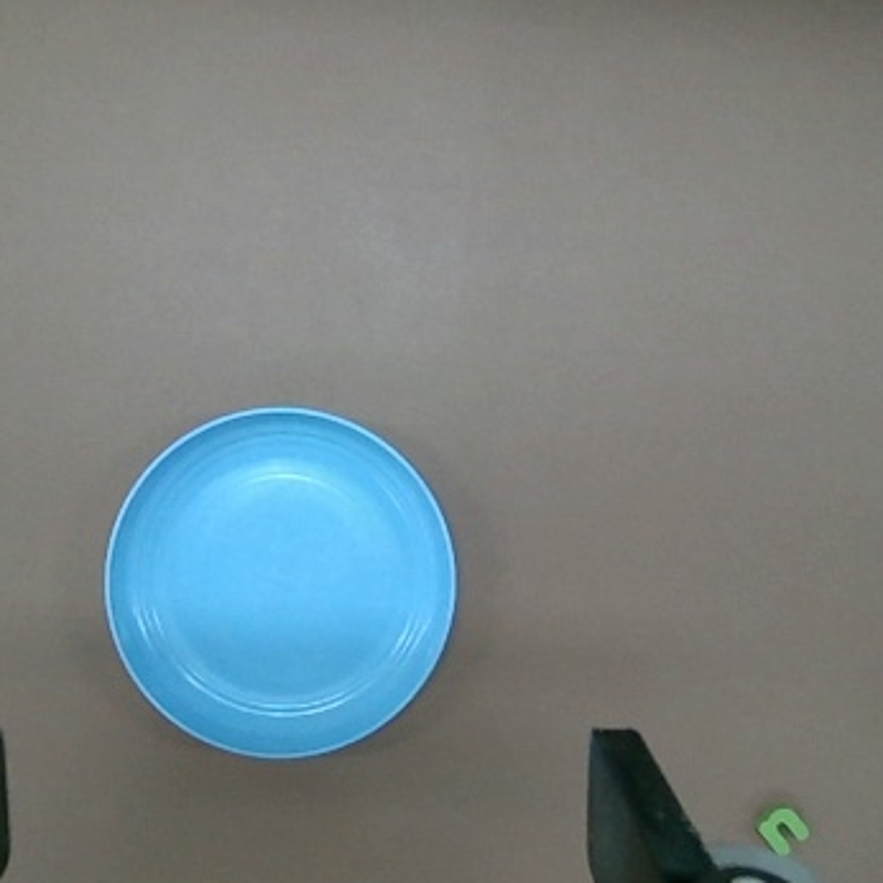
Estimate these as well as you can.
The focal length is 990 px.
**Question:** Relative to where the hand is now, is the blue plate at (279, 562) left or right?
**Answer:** Left

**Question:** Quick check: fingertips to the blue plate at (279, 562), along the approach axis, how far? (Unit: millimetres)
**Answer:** Approx. 405 mm

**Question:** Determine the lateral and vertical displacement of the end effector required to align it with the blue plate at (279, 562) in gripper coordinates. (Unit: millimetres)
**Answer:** 39 mm to the left and 82 mm down

